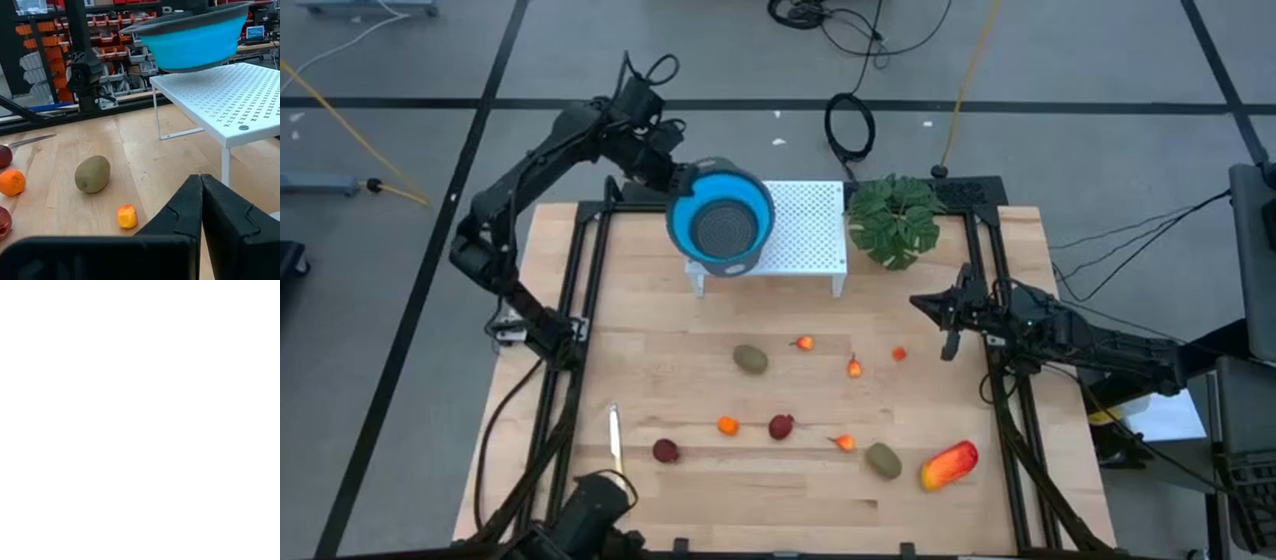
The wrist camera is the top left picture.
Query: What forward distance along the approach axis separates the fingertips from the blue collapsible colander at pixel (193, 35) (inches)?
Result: 10 inches.
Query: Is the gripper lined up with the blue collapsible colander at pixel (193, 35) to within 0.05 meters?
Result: No.
